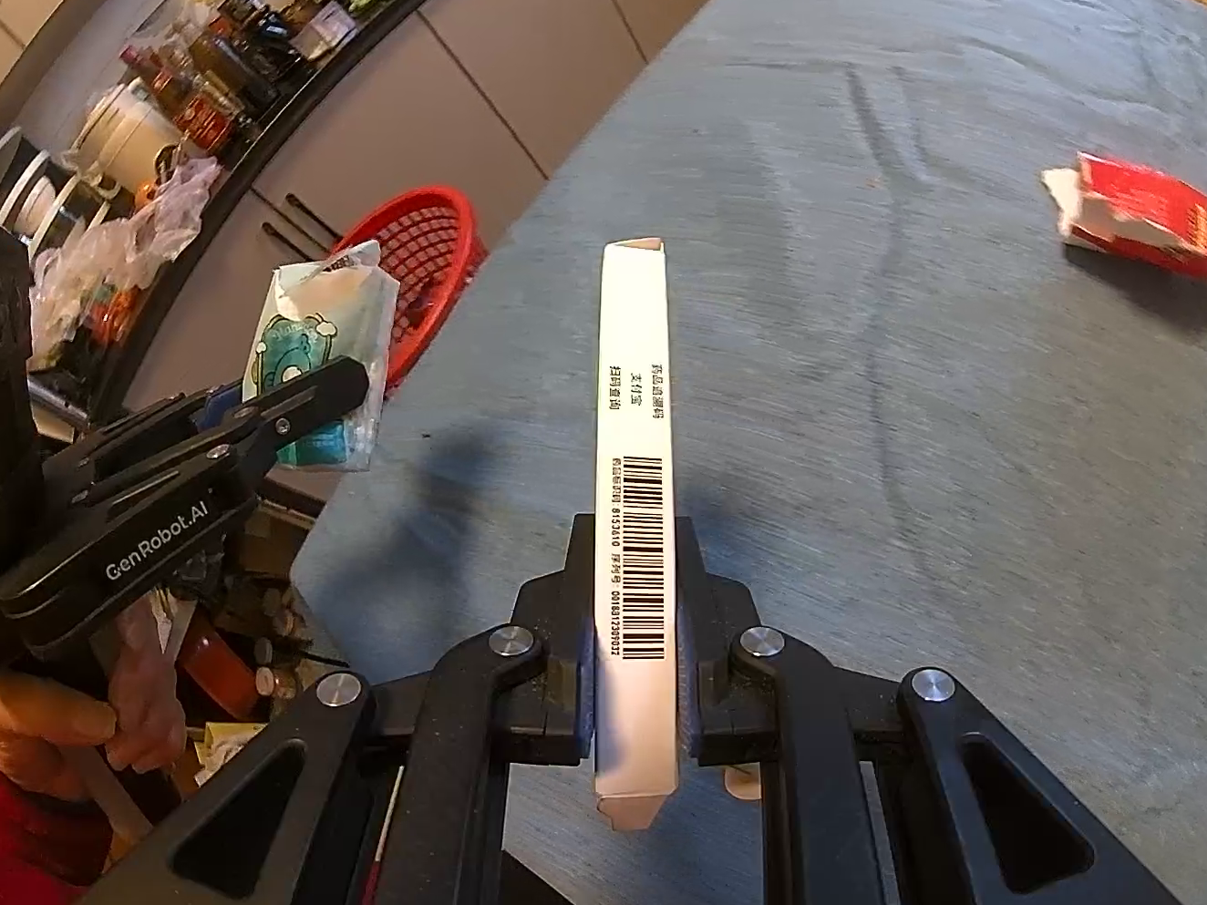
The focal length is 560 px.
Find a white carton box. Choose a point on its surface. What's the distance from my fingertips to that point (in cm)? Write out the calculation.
Where the fingertips would meet: pixel (628, 539), depth ≈ 12.9 cm
White carton box: pixel (636, 721), depth ≈ 8.5 cm
Ahead = object depth - fingertip depth = 8.5 - 12.9 = -4.4 cm
Right of the fingertips ≈ 0.1 cm
Down from the fingertips ≈ 2.2 cm
Distance = √(ahead² + right² + down²) = √((-4.4)² + 0.1² + 2.2²) = 4.9 cm
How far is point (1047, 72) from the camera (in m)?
0.22
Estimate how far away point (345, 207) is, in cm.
78.3
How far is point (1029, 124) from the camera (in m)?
0.21
